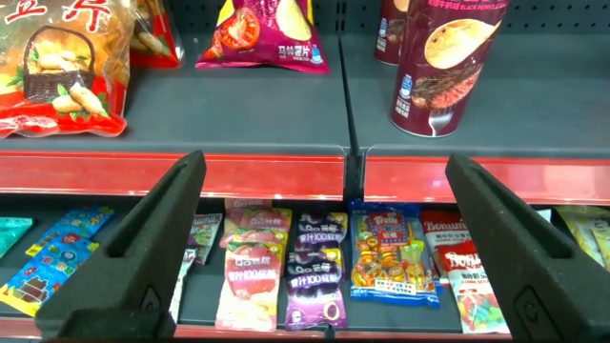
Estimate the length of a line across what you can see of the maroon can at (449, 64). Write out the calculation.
Real span ≈ 6.3 cm
Edge pixels: (401, 57), (480, 70)
Span in pixels = sqrt((480 - 401)^2 + (70 - 57)^2) = 80 px
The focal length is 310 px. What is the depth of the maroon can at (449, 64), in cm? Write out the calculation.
Distance = focal length * real span / span in pixels = 310 * 6.3 / 80 = 24.4 cm
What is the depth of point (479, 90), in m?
0.34
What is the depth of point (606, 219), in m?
0.63
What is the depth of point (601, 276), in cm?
7.0
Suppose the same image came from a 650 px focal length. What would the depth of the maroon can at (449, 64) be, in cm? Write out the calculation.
Distance = focal length * real span / span in pixels = 650 * 6.3 / 80 = 51.2 cm
